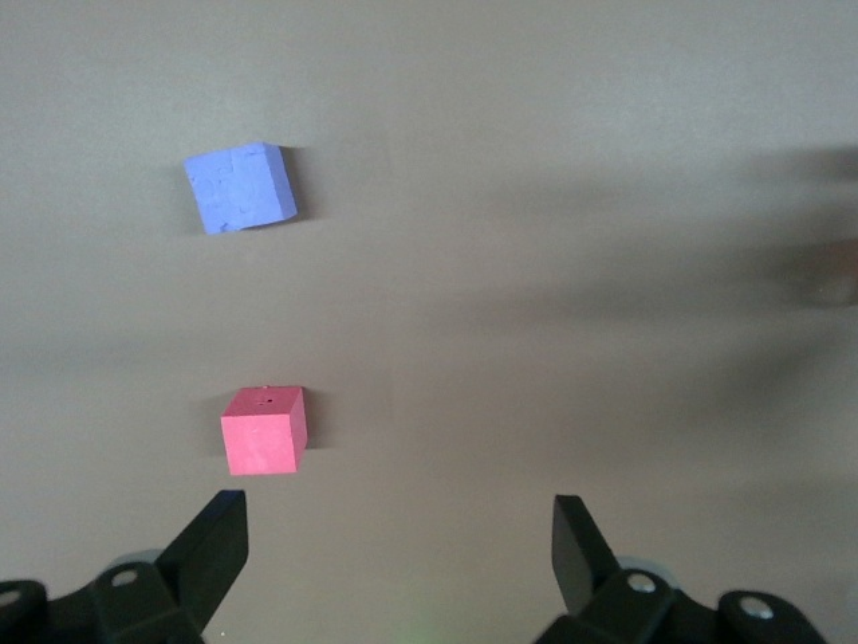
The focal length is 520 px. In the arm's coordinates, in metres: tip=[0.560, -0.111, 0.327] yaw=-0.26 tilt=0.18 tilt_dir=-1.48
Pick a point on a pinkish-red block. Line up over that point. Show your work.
Pinkish-red block: pixel (263, 421)
Going straight down, the gripper lands at: (399, 302)
Gap right in the picture ~ -0.122 m
Gap up in the picture ~ -0.091 m
Picture right, in the arm's axes = (cos(yaw), sin(yaw)) = (cos(-0.26), sin(-0.26)) = (0.966, -0.257)
Picture up, in the arm's axes = (-sin(yaw), cos(yaw)) = (0.257, 0.966)
Move = gap right * picture right + gap up * picture up = -0.122 * (0.966, -0.257) + (-0.091) * (0.257, 0.966) = (-0.141, -0.057) m
New position = tip + move = (0.560, -0.111) + (-0.141, -0.057) = (0.419, -0.168) m
Length of the move = sqrt((-0.141)**2 + (-0.057)**2) = 0.152 m
Already lined up (within 0.02 m)? 0.152 >= 0.02, so no
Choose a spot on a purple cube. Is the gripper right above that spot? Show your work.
Purple cube: pixel (243, 191)
Going straight down, the gripper lands at: (399, 302)
Gap right in the picture ~ -0.116 m
Gap up in the picture ~ 0.104 m
Picture right, in the arm's axes = (cos(yaw), sin(yaw)) = (cos(-0.26), sin(-0.26)) = (0.966, -0.257)
Picture up, in the arm's axes = (-sin(yaw), cos(yaw)) = (0.257, 0.966)
Move = gap right * picture right + gap up * picture up = -0.116 * (0.966, -0.257) + 0.104 * (0.257, 0.966) = (-0.085, 0.130) m
New position = tip + move = (0.560, -0.111) + (-0.085, 0.130) = (0.475, 0.019) m
Length of the move = sqrt((-0.085)**2 + 0.130**2) = 0.155 m
Lined up (within 0.02 m)? 0.155 >= 0.02, so no
